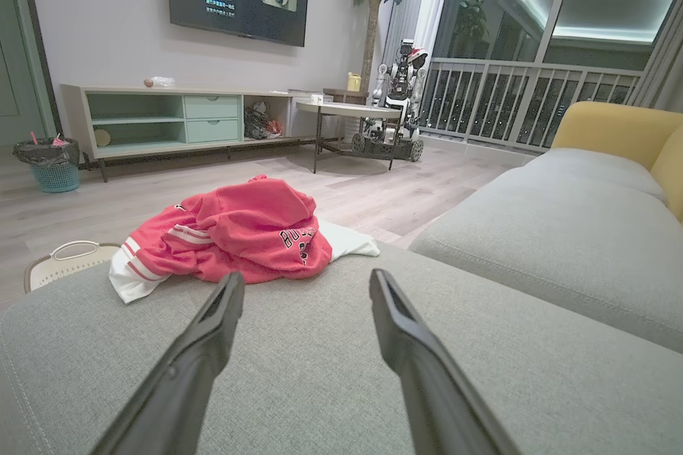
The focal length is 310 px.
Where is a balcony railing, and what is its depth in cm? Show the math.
Position in the image: (496, 102)
Edge pixels: (528, 149), (534, 63)
Apparent size = sqrt((534 - 528)**2 + (149 - 63)**2) = 86 px
True size ~ 84.9 cm
Distance = focal length * true size / apparent size = 310 * 84.9 / 86 = 306.0 cm
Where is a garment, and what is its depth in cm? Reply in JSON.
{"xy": [240, 228], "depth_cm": 35.7}
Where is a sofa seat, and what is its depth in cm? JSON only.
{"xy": [566, 236], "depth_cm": 60.7}
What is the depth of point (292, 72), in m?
2.86
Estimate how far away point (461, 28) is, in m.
3.48
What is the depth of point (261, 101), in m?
2.68
